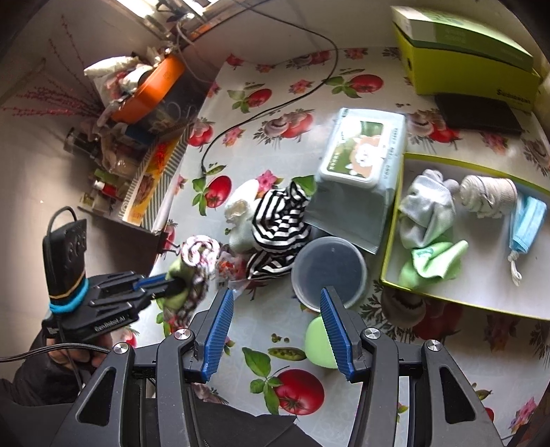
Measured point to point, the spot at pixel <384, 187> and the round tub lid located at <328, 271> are 0.10 m apart.
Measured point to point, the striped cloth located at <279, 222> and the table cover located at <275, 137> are 0.20 m apart.
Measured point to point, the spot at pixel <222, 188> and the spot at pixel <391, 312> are 0.34 m apart.
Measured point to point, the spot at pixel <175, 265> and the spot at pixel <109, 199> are 0.88 m apart.
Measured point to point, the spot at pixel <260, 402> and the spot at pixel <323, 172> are 0.30 m apart.
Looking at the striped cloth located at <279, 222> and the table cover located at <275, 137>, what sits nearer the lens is the striped cloth.
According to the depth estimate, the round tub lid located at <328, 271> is 0.19 m from the camera.
